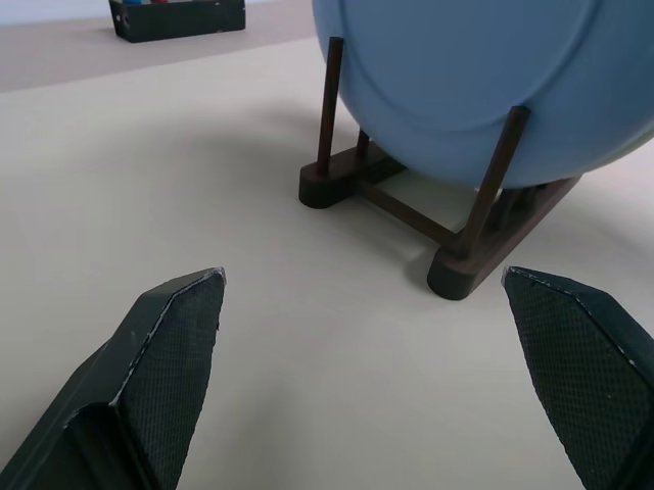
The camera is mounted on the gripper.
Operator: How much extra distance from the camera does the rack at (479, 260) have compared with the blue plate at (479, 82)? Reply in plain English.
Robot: 3 cm.
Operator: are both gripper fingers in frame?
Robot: yes, both visible
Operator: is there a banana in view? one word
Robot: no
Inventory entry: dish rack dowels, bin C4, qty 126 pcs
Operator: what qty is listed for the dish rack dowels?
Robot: 126 pcs
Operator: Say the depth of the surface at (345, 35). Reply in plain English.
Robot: 21 cm from the camera.
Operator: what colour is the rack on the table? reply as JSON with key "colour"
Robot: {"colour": "dark brown"}
